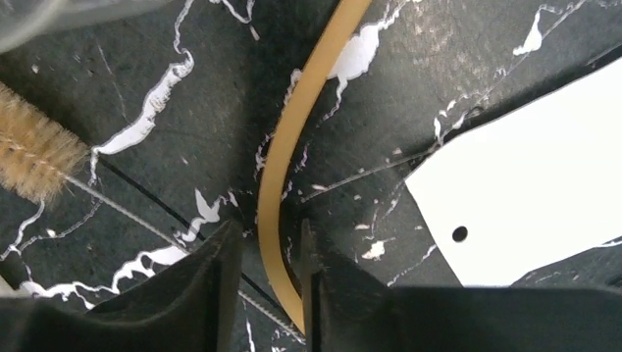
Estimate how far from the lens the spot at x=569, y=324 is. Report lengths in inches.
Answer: about 1.3 inches
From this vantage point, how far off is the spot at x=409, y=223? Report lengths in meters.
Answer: about 0.149 meters
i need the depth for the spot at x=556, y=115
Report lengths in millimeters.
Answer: about 127 millimeters
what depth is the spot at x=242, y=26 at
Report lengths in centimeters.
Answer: about 12.4 centimeters
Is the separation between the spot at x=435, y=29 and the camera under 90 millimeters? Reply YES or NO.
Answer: NO
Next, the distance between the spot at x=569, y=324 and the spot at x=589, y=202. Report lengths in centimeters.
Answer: about 12.5 centimeters
